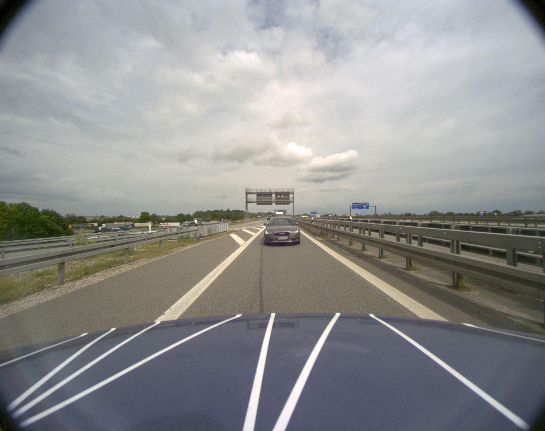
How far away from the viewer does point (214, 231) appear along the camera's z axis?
15272mm

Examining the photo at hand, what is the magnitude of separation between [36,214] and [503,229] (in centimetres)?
11540

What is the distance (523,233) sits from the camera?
1358 centimetres

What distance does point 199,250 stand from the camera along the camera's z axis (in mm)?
9453

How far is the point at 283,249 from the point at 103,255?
685cm

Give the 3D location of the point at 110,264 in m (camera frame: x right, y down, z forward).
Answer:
(-6.00, 1.74, 7.05)

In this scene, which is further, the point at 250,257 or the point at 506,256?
the point at 250,257

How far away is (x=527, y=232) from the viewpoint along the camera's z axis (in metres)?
14.1

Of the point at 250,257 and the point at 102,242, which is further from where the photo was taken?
the point at 102,242

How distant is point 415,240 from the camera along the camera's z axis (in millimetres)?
4507

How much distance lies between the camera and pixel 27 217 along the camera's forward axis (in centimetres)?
6626

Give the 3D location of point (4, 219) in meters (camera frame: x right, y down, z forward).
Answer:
(-89.39, 0.56, 63.65)

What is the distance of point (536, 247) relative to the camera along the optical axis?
11.0 ft

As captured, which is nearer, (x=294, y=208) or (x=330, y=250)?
(x=330, y=250)

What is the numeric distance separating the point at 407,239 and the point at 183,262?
7.10m

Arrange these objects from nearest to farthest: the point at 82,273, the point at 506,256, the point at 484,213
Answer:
1. the point at 506,256
2. the point at 82,273
3. the point at 484,213

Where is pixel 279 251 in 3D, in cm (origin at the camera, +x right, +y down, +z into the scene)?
(31, 159, 908)

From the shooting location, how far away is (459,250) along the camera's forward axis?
11.1ft

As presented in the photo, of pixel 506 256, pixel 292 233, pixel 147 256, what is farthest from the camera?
pixel 292 233

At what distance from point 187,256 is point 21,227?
329 ft

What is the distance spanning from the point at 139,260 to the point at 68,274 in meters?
1.98

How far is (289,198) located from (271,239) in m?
53.1

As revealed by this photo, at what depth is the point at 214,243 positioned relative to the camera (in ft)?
38.8
